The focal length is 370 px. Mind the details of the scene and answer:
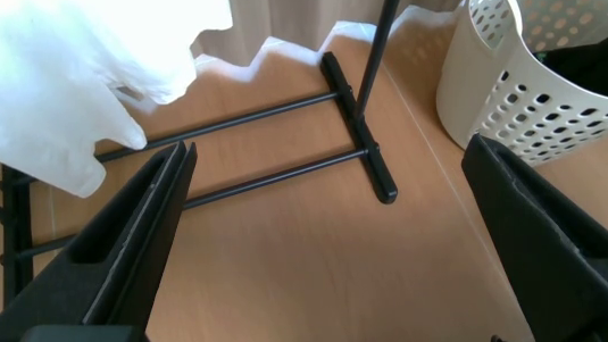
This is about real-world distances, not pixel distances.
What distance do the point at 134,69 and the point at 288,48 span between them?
0.556 m

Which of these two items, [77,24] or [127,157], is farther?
[127,157]

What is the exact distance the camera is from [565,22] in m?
0.830

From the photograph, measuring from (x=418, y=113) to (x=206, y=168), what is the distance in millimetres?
517

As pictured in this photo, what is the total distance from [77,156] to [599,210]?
977 mm

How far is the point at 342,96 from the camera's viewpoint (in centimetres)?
87.8

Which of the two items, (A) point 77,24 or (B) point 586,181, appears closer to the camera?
(A) point 77,24

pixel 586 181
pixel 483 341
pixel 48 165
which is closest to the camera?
pixel 48 165

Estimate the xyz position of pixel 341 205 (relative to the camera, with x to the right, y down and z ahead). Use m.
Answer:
(0.081, 0.072, 0.799)

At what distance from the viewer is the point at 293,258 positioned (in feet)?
2.468

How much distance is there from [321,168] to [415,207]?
21.8 centimetres

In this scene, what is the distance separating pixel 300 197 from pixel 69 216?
49.5cm

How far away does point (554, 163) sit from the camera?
33.27 inches

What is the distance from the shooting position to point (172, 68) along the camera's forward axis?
520 millimetres

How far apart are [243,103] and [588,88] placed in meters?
0.690

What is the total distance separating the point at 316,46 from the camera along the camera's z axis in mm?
925

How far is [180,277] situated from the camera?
0.738 metres

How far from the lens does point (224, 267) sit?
74.6 cm

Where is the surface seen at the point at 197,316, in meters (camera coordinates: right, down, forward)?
(-0.202, 0.276, 0.710)

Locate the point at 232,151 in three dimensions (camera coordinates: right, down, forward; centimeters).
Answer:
(-16.1, -4.5, 84.9)

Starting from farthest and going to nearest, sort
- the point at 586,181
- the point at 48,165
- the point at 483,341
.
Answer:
the point at 586,181, the point at 483,341, the point at 48,165

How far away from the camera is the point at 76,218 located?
2.592ft

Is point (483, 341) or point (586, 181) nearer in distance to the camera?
point (483, 341)
